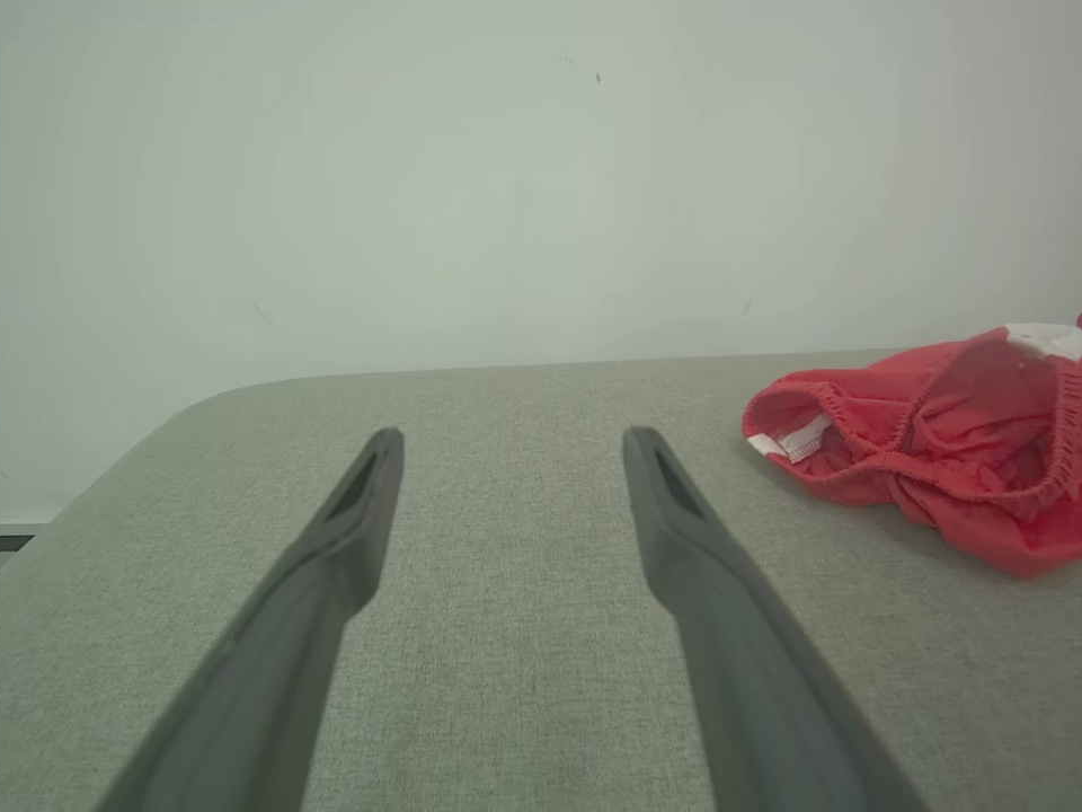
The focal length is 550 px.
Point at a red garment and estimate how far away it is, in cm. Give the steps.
Location: (989, 430)
Edges: (961, 342), (1013, 573)
Size in the image = sqrt((1013 - 961)**2 + (573 - 342)**2) = 237 px
Actual size ~ 10.7 cm
Depth = focal length * actual size / size in the image = 550 * 10.7 / 237 = 24.8 cm
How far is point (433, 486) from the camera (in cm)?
32.8
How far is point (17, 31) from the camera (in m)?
0.517
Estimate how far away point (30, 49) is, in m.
0.524
